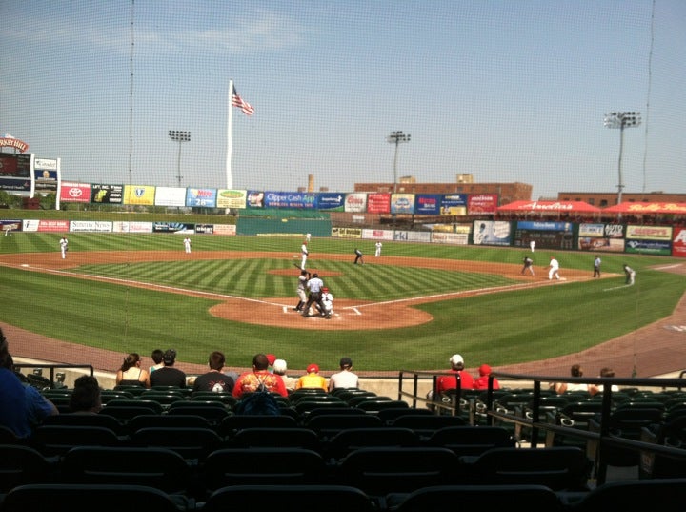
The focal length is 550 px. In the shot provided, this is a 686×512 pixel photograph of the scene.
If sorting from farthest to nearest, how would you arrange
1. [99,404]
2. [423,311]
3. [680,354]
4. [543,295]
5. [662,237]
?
1. [662,237]
2. [543,295]
3. [423,311]
4. [680,354]
5. [99,404]

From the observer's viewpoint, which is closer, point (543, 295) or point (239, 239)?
point (543, 295)

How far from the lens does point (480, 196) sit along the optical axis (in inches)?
2085

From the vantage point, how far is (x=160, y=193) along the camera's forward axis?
52.8 metres

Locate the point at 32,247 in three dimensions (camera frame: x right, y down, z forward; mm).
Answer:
(-18094, -500, 32250)

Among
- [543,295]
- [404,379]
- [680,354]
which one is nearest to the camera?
[404,379]

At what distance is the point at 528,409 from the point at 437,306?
14.1 meters

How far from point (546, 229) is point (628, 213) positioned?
258 inches

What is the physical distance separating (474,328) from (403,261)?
18373mm

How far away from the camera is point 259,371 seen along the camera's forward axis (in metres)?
6.82

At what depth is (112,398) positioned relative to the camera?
5820 millimetres

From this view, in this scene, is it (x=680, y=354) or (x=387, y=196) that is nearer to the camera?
(x=680, y=354)

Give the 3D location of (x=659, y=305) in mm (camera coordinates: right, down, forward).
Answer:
(12241, 1914, 21359)

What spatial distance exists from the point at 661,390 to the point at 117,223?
42.6 meters

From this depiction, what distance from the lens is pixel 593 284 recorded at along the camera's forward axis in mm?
26906

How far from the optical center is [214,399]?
595cm

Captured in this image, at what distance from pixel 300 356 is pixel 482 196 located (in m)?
42.7

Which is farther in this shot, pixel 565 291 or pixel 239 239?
pixel 239 239

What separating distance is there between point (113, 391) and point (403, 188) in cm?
5603

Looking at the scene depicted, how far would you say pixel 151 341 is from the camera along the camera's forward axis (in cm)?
1407

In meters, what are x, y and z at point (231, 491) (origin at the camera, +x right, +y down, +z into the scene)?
(-0.30, 0.64, 1.49)

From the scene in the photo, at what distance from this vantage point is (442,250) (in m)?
45.0

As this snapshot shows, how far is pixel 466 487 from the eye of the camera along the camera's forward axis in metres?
1.57
